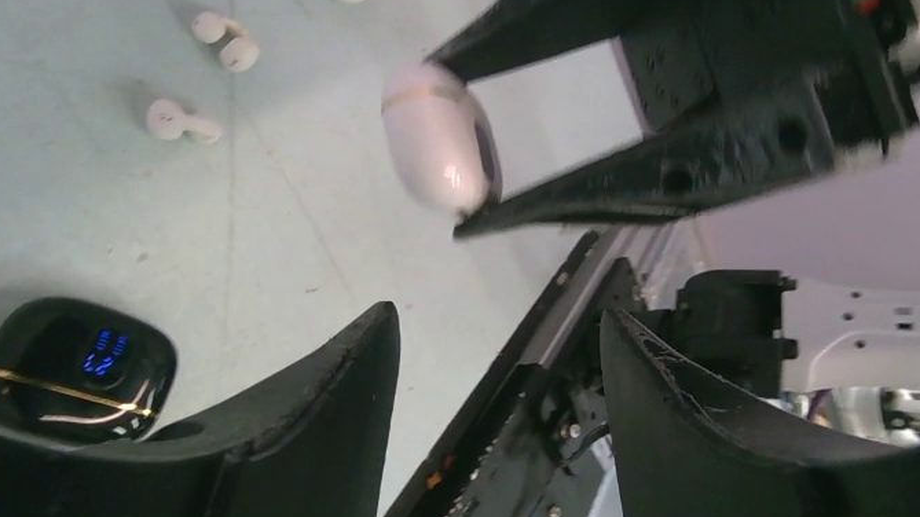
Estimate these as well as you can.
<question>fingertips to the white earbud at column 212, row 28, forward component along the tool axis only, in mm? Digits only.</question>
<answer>152</answer>
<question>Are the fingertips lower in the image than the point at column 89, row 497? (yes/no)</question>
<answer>No.</answer>
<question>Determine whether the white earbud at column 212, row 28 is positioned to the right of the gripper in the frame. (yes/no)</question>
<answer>No.</answer>
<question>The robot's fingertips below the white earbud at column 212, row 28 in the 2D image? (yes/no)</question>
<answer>Yes.</answer>
